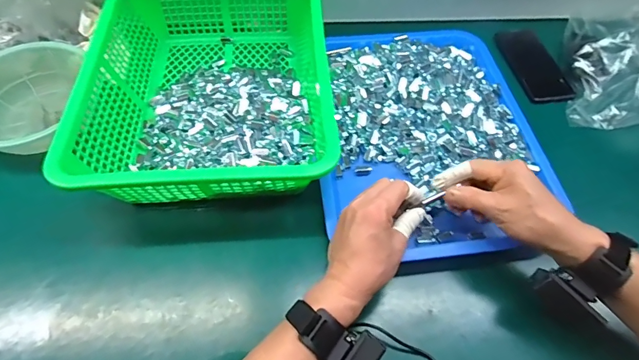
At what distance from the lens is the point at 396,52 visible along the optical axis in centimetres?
62.0

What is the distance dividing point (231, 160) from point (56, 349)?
26.9cm

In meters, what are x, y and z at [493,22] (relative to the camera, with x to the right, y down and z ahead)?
(0.334, -0.301, 0.748)

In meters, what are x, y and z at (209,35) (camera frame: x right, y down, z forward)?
(-0.190, -0.250, 0.680)

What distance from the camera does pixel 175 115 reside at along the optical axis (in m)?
0.56

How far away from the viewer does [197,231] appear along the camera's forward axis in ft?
1.65

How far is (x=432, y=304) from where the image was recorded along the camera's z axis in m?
0.46

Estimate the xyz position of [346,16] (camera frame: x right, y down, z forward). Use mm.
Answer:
(49, -294, 705)

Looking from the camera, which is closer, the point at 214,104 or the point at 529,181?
the point at 529,181

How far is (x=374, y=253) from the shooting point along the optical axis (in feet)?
1.31

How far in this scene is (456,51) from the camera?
64.5 cm

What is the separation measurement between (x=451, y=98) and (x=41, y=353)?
0.59 meters

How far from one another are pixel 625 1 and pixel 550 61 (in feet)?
0.73

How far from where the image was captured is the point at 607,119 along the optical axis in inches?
23.56

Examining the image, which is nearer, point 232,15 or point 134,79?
point 134,79

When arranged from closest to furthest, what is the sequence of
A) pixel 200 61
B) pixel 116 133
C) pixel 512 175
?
pixel 512 175 < pixel 116 133 < pixel 200 61

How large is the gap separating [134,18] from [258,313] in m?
0.47

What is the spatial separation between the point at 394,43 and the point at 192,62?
331 mm

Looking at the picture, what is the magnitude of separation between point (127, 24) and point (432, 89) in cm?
46.1

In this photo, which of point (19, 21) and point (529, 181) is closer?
point (529, 181)

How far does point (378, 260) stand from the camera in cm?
40.2

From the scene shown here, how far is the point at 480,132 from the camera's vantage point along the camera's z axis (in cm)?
54.8

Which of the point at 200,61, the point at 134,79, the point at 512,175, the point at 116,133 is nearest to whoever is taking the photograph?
the point at 512,175
